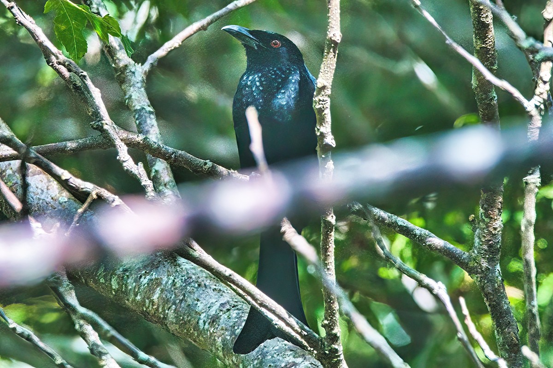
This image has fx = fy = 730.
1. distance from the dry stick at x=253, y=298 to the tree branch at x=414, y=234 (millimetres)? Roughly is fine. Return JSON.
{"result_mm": 188}
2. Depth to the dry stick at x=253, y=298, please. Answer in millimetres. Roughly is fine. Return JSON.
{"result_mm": 561}
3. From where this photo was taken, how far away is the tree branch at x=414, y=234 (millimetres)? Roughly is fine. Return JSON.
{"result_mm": 673}
